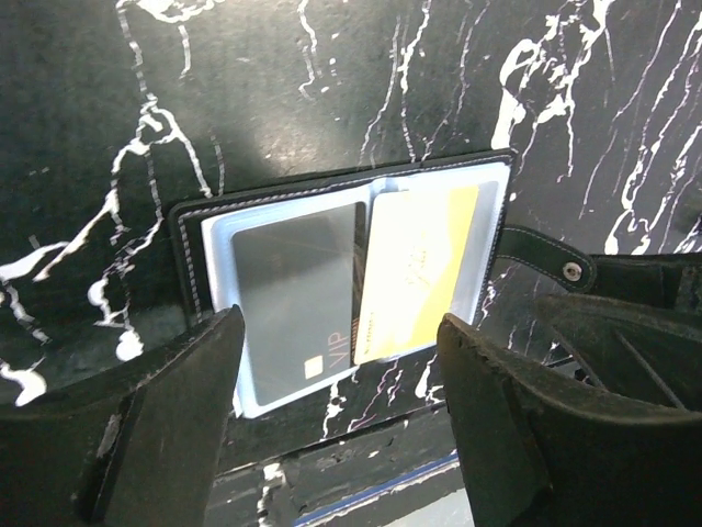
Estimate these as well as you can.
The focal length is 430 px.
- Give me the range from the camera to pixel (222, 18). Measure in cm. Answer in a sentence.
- The depth of pixel (222, 18) is 12.2 cm.
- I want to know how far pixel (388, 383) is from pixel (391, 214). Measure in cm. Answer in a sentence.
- Going straight from pixel (388, 383) to pixel (391, 214) covers 11.7 cm.
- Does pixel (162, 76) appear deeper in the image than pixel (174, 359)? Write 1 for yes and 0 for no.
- 1
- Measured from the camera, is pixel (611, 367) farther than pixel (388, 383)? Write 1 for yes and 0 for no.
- 0
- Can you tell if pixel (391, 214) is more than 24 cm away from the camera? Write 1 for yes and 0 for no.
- 0
